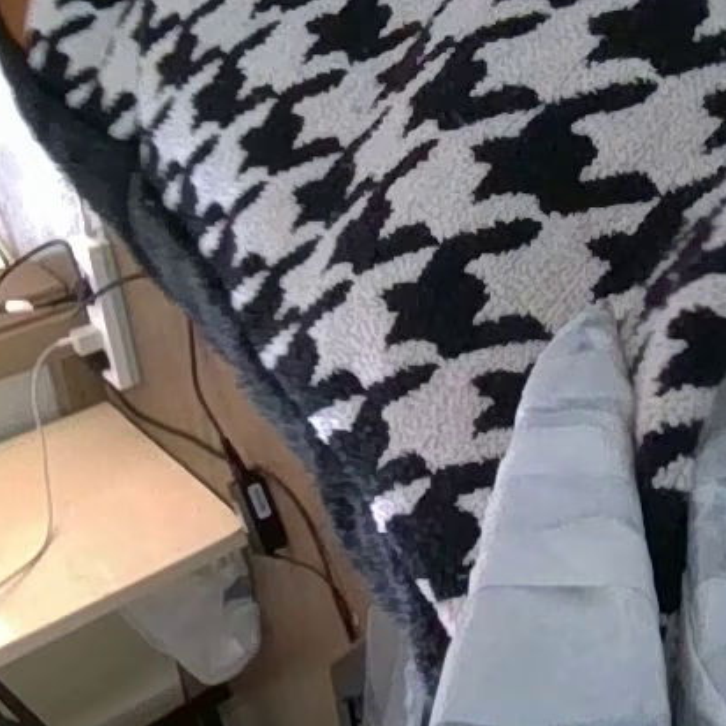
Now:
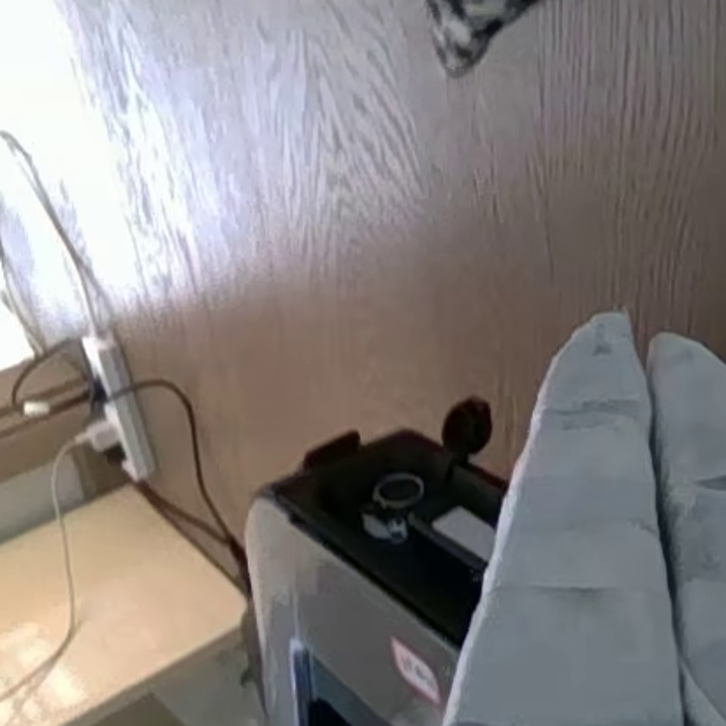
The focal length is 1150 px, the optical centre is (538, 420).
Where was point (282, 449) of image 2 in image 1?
hidden
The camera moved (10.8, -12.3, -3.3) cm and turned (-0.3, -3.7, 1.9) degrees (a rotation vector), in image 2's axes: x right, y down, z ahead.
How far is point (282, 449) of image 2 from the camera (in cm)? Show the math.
Match in image 1: hidden, so can't triangulate
Estimated depth: about 123.5 cm
